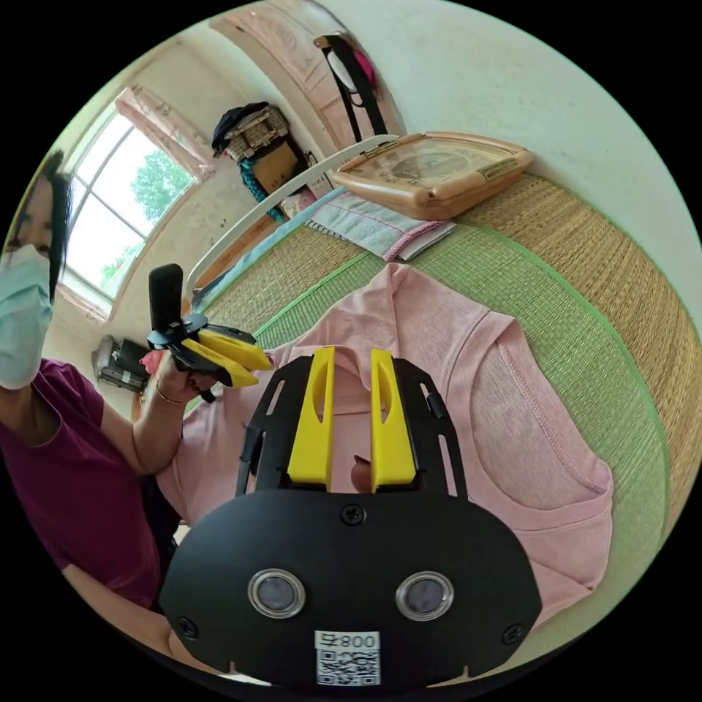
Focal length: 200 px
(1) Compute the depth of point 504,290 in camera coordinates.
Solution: The depth is 21.5 centimeters.
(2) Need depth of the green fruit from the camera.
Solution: I can't tell, because I don't see any green fruit.
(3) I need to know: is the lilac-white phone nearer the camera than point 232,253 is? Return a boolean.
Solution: I can't answer that: there isn't a lilac-white phone in the photo.
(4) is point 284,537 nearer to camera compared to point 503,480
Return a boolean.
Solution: True
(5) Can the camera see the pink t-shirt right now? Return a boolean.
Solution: True
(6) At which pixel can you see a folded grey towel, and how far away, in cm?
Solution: 373,227, 33.3 centimeters
